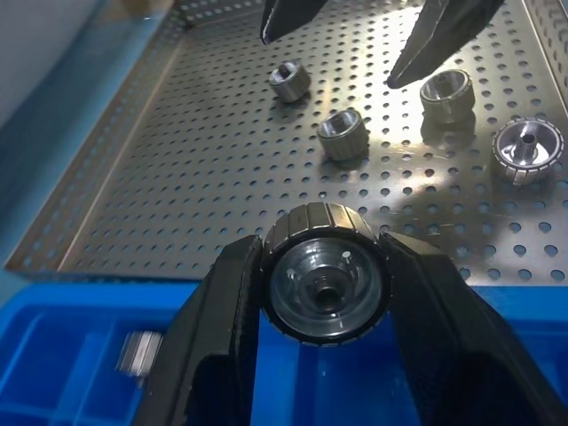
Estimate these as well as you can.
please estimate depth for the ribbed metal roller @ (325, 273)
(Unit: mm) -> The camera is 92 mm from the ribbed metal roller @ (325, 273).
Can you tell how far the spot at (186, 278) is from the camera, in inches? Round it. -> I'd say 10 in.
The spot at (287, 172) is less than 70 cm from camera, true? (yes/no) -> yes
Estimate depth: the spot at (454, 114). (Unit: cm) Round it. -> 25 cm from the camera.
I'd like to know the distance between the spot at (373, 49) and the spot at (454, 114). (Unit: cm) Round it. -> Approximately 12 cm.
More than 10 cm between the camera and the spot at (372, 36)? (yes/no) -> yes
